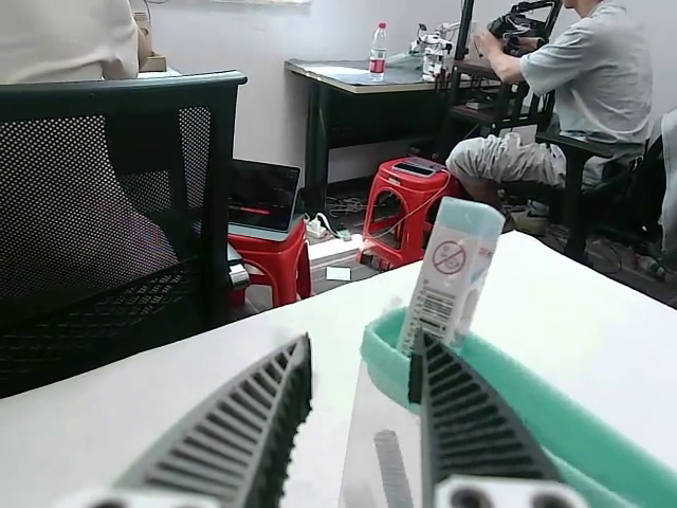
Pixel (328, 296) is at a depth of 56 cm.
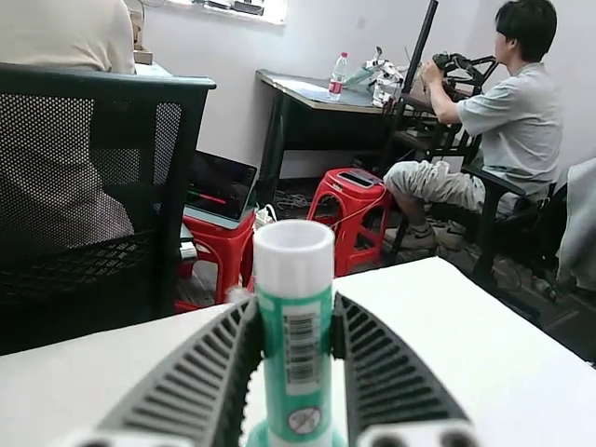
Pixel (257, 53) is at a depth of 231 cm.
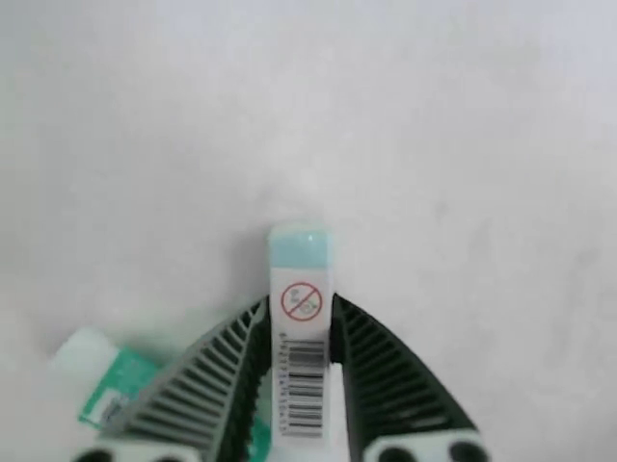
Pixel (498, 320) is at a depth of 14 cm.
